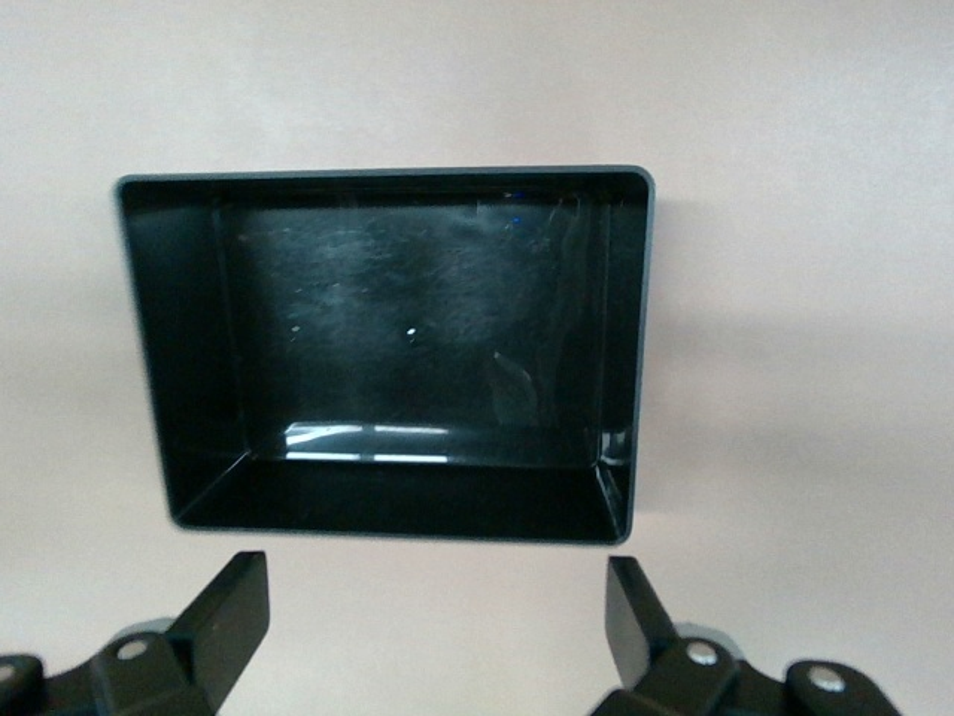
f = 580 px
pixel of the box: 404,509
